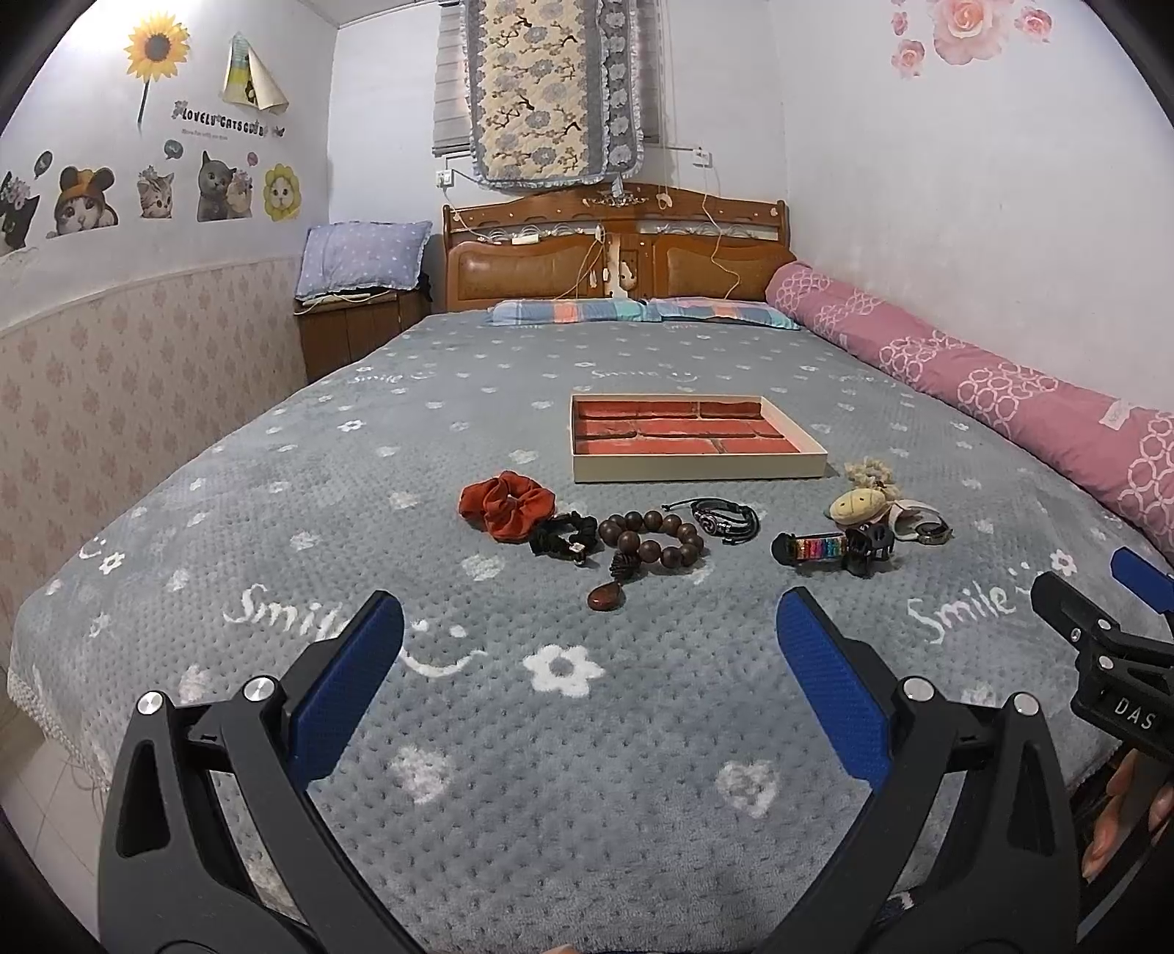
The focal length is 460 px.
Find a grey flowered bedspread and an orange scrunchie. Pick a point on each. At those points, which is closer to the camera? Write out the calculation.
Grey flowered bedspread: at (552, 773), depth ≈ 21.2 cm
Orange scrunchie: at (511, 501), depth ≈ 44.4 cm
Comparison: 21.2 < 44.4
Answer: grey flowered bedspread
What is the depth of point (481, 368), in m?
1.077
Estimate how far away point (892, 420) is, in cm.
72.4
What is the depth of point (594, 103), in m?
1.738
